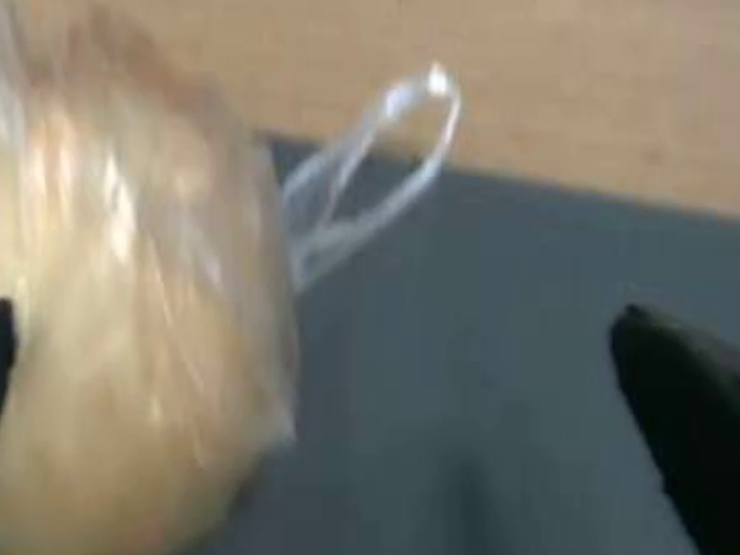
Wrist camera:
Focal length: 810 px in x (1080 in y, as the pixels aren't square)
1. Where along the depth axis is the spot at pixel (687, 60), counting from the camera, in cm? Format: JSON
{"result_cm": 26.3}
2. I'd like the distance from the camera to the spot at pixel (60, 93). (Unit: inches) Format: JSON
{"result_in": 5.4}
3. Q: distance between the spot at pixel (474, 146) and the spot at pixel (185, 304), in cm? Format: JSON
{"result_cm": 11.6}
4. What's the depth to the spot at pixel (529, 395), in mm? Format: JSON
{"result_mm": 175}
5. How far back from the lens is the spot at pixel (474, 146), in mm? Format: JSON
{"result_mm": 228}
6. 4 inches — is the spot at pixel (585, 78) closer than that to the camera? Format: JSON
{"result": false}
